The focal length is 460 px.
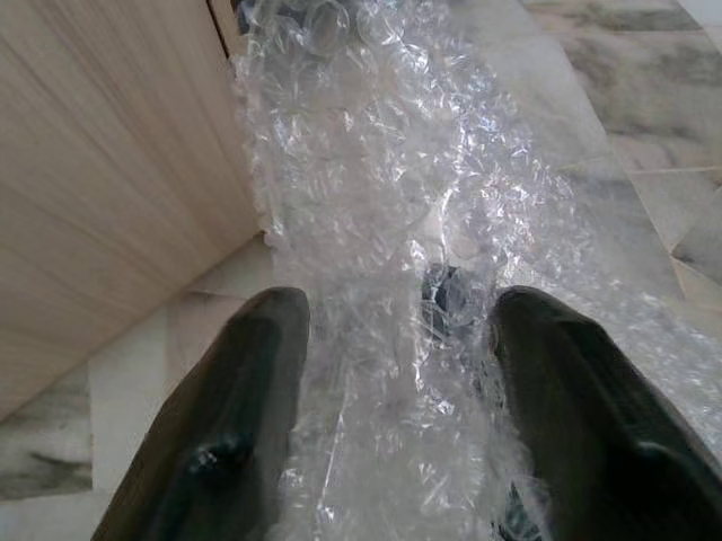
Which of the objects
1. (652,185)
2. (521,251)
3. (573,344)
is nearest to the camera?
(573,344)

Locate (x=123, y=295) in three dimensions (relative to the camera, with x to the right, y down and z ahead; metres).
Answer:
(-0.303, 0.032, 0.571)

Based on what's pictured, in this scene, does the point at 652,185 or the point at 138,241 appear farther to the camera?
the point at 652,185

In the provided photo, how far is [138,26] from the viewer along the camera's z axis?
34.0 centimetres

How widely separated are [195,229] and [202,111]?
0.174 metres

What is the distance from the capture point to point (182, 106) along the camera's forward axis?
421 millimetres

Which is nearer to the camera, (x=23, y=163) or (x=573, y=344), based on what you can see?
(x=573, y=344)

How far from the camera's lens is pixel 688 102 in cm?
91.6

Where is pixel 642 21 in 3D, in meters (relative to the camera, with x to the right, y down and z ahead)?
(0.600, -0.539, 0.988)

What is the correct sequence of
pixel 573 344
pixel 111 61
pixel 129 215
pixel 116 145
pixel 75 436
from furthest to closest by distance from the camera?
pixel 75 436 → pixel 129 215 → pixel 116 145 → pixel 111 61 → pixel 573 344

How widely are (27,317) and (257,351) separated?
1.765 ft

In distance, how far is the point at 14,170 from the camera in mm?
355

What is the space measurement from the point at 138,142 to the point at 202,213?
148mm

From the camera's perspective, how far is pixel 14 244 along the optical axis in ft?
1.322

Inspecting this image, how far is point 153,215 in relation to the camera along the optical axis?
1.646 feet

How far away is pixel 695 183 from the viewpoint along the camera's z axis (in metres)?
0.857

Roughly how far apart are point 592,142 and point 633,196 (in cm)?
12.9

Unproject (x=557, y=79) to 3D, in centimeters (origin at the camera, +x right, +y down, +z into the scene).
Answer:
(39.1, -38.9, 92.7)

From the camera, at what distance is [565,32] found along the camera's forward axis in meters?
0.972

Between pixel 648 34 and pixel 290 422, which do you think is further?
pixel 648 34

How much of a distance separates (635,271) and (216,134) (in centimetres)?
71.3

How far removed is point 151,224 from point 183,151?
9.9 centimetres

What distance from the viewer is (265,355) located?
0.224 feet
